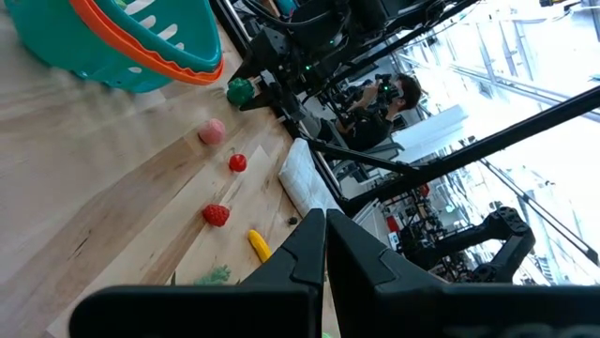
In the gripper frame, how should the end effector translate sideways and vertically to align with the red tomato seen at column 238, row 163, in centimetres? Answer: left by 10.1; down by 8.0
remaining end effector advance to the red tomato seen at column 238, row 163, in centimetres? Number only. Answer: 30.9
